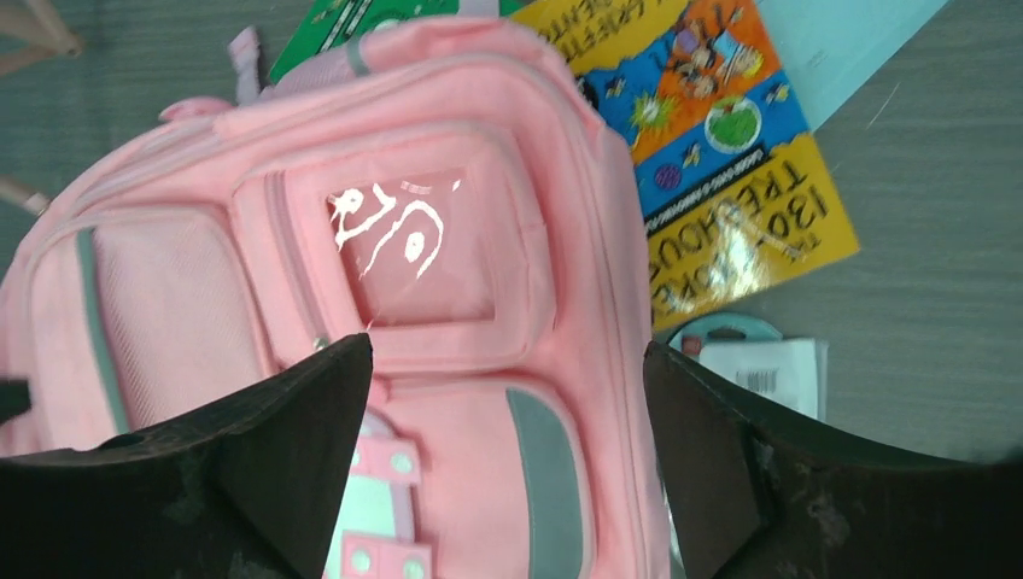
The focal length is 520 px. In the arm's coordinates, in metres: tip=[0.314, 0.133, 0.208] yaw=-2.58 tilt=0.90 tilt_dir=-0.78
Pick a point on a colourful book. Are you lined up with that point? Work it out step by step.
Colourful book: at (724, 181)
Spot straight below the gripper: (560, 326)
Offset right in the image ≈ 0.075 m
Offset up in the image ≈ 0.074 m
Image right, in the arm's axes = (cos(yaw), sin(yaw)) = (cos(-2.58), sin(-2.58)) = (-0.846, -0.533)
Image up, in the arm's axes = (-sin(yaw), cos(yaw)) = (0.533, -0.846)
Move = offset right * image right + offset up * image up = 0.075 * (-0.846, -0.533) + 0.074 * (0.533, -0.846) = (-0.024, -0.103) m
New position = tip + move = (0.314, 0.133) + (-0.024, -0.103) = (0.290, 0.030) m
Length of the move = sqrt((-0.024)^2 + (-0.103)^2) = 0.106 m
Lined up (within 0.02 m)? 0.106 >= 0.02, so no
